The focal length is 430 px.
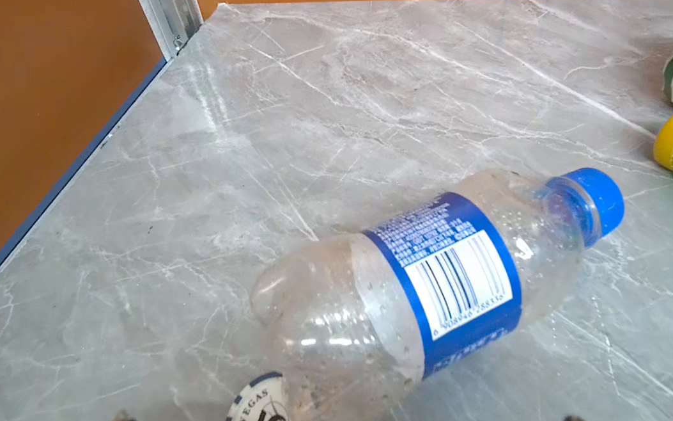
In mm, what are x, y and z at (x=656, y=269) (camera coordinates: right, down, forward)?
(147, 25, 194)

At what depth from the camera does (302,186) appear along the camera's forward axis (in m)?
0.26

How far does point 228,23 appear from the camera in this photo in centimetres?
42.1

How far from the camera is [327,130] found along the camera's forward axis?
29.2 centimetres

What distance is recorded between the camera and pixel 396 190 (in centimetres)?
24.8

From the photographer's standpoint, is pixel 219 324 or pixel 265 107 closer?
pixel 219 324

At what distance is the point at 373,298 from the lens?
0.469ft

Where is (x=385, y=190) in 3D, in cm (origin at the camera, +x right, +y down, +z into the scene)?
(2.9, -1.1, 24.9)

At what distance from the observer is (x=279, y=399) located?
18.0cm

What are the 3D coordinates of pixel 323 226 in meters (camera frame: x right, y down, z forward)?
(-0.007, 0.008, 0.238)

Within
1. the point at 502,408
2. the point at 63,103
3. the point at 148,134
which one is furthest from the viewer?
the point at 63,103

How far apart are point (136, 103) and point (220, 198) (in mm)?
144

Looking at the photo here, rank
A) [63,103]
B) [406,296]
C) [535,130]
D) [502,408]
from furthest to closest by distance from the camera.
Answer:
1. [63,103]
2. [535,130]
3. [502,408]
4. [406,296]

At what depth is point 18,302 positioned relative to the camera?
0.770ft

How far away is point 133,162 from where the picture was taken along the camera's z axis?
299 millimetres

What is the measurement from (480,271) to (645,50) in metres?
0.27

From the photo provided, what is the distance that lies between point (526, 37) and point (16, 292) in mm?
379

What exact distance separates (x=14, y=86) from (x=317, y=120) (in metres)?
0.21

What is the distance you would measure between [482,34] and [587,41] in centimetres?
7.7

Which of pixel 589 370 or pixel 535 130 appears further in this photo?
pixel 535 130

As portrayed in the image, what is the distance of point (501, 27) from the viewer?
349mm

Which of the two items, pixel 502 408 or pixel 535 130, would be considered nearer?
pixel 502 408
